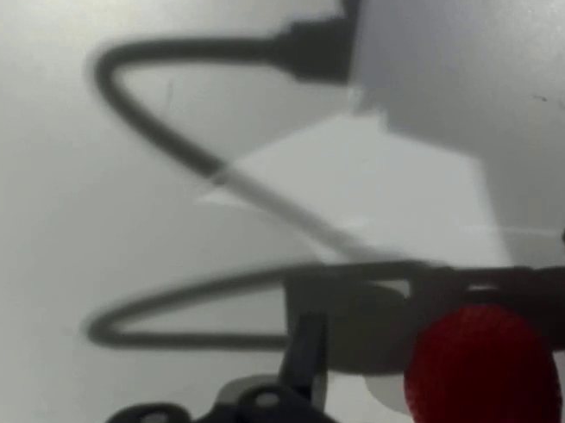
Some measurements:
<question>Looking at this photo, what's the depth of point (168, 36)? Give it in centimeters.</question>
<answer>about 16.8 cm</answer>
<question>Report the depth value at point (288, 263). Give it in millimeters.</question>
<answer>about 186 mm</answer>
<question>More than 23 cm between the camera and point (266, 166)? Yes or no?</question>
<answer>no</answer>
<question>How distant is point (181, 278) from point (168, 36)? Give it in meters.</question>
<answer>about 0.067 m</answer>
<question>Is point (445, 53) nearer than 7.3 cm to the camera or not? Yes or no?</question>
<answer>no</answer>
